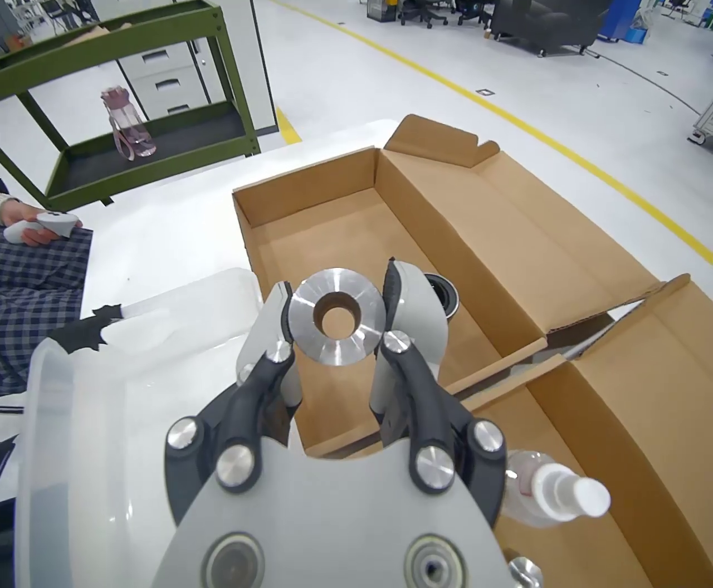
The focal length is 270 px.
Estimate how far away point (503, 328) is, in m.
0.257
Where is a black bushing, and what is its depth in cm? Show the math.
Position in the image: (448, 292)
Edge pixels: (436, 274), (456, 313)
Apparent size = √((456 - 436)² + (313 - 274)²) = 44 px
Real size ≈ 4.1 cm
Distance from the camera = focal length · real size / apparent size = 270 · 4.1 / 44 = 25.2 cm
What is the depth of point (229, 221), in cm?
41.8
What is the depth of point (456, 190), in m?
0.364
